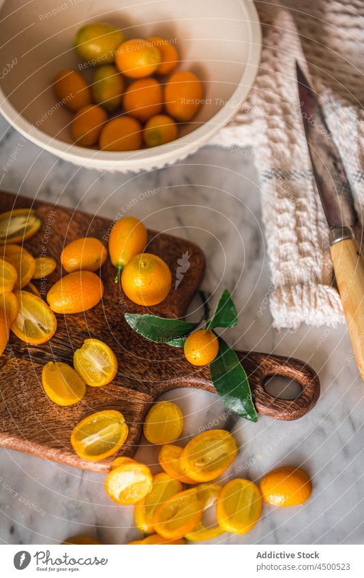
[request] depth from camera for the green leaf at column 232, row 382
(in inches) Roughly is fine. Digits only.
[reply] 19
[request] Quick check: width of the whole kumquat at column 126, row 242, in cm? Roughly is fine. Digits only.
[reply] 2
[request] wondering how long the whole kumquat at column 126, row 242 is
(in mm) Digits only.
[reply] 42
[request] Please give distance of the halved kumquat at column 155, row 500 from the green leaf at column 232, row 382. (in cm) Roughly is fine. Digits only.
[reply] 8
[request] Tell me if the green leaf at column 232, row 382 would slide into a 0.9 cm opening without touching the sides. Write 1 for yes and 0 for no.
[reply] 0
